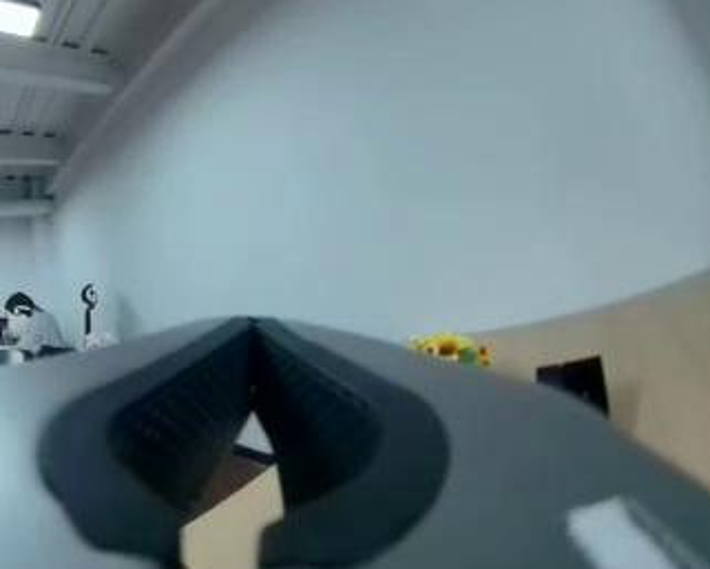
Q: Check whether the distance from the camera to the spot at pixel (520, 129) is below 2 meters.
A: yes
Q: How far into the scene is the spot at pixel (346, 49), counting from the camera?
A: 1.046 meters
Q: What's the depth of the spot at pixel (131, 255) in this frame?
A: 2.127 meters
